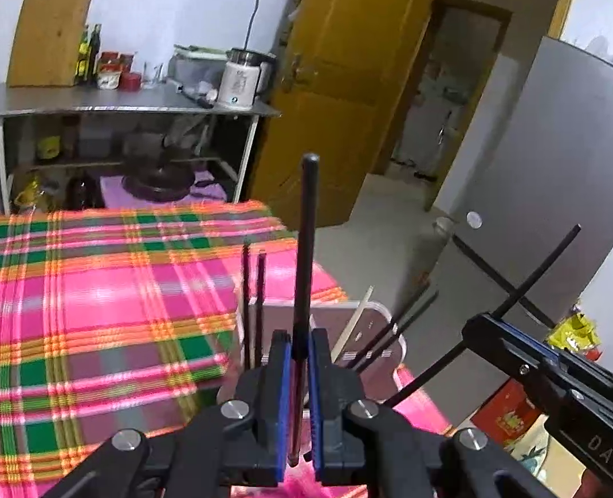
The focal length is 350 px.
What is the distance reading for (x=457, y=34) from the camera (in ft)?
9.201

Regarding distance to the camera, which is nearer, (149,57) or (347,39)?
(149,57)

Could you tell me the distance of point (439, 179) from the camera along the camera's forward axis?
2977 mm

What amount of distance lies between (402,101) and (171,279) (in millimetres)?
3241

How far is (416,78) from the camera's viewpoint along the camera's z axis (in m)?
3.060

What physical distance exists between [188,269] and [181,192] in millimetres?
960

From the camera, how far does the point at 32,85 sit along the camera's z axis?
1.000m

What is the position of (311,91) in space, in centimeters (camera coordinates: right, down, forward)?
(2.6, -73.1, 153.5)

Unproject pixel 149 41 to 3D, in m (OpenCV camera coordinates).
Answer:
(-0.690, -0.925, 1.262)

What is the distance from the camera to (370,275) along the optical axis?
1942 mm

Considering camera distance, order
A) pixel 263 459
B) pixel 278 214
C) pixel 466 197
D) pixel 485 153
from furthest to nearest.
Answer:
1. pixel 466 197
2. pixel 485 153
3. pixel 278 214
4. pixel 263 459

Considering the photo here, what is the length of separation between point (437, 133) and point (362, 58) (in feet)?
8.325

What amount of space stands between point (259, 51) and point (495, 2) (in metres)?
2.166

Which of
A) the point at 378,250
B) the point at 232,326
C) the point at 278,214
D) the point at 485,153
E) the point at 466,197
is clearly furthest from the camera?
the point at 466,197

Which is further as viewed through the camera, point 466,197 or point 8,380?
point 466,197

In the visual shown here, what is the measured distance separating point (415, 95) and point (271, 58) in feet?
8.263

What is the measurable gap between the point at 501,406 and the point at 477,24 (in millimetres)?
3238

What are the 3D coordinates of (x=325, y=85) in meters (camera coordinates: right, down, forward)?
(0.092, -0.776, 1.555)

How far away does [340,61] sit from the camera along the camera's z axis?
4.980ft

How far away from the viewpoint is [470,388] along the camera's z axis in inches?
44.63

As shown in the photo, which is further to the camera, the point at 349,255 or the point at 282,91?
the point at 349,255

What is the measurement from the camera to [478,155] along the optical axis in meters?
2.616

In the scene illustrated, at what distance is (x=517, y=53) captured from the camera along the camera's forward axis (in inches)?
82.78
